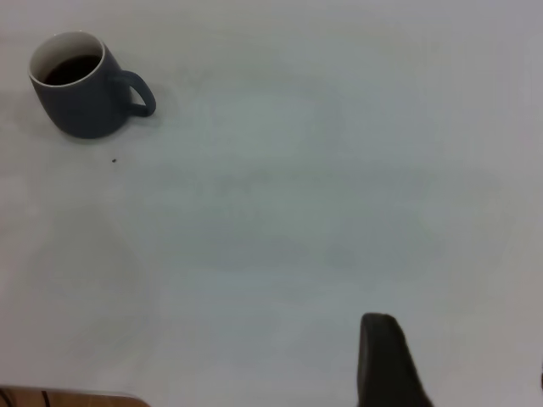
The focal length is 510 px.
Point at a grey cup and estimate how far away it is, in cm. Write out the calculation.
Location: (83, 96)
Edges: (64, 33), (113, 131)
Size in the image = √((113 − 64)² + (131 − 33)²) = 110 px
Actual size ≈ 11.8 cm
Depth = focal length × actual size / size in the image = 510 × 11.8 / 110 = 54.7 cm
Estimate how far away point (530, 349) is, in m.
0.463
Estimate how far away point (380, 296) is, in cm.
49.2
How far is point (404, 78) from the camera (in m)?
0.634
